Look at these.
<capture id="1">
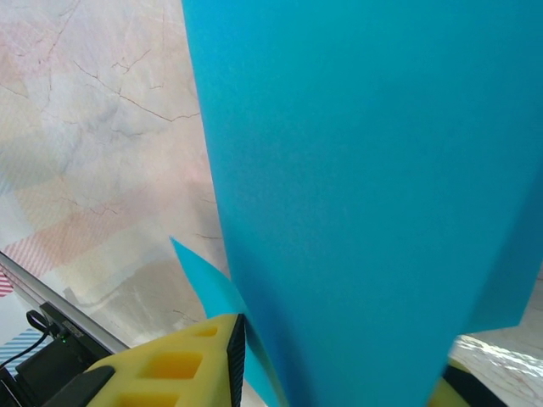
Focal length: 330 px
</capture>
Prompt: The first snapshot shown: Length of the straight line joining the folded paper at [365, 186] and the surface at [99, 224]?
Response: Just about 18.6 cm.

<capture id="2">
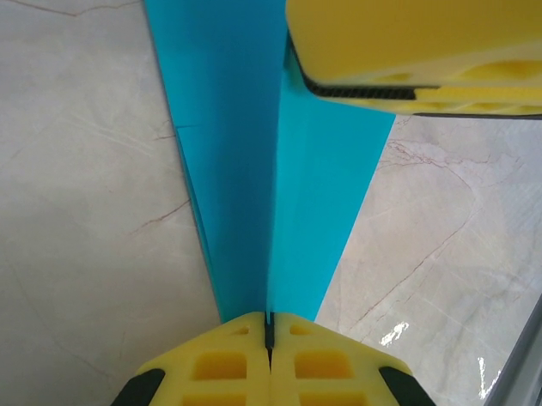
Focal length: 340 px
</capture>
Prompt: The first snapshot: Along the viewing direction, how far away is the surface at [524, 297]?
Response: Approximately 7.3 cm.

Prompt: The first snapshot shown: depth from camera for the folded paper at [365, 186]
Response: Close to 7.5 cm.

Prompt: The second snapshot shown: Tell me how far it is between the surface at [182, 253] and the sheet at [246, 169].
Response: Around 2.7 cm.

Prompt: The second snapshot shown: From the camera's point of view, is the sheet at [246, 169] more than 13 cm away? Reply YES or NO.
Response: NO.

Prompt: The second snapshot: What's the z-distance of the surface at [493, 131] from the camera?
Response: Depth: 21.4 cm.

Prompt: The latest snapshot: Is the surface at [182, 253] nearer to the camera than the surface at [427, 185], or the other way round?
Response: Pretty sure it's the surface at [182, 253].

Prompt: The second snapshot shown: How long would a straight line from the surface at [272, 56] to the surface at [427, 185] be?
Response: Straight line: 10.6 cm.

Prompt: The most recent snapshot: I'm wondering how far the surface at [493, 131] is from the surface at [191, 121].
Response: Around 20.8 cm.

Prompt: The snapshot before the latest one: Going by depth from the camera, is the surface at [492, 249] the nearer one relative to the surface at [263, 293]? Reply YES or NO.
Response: YES.

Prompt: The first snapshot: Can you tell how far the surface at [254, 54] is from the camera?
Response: Looks like 8.2 cm.

